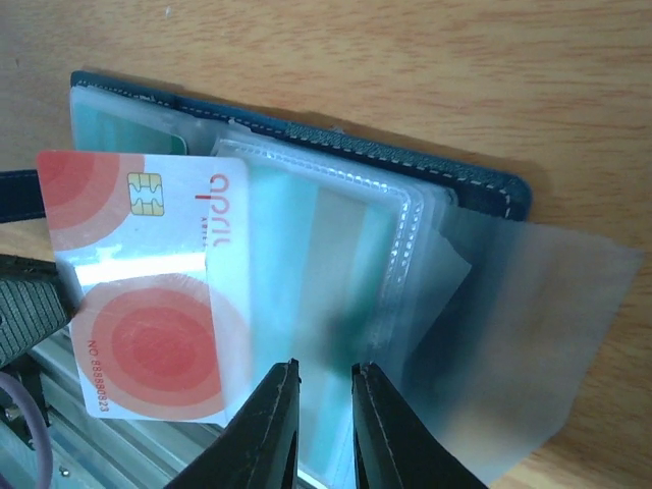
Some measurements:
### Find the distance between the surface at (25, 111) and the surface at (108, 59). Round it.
Approx. 7 cm

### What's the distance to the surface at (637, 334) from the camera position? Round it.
Approx. 7 cm

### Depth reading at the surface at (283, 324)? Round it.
Approx. 11 cm

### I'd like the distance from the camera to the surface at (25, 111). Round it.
Approx. 18 cm

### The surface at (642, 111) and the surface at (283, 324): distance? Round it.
Approx. 9 cm

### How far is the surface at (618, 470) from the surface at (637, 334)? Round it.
Approx. 3 cm

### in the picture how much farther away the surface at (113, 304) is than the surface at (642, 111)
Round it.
Approx. 5 cm

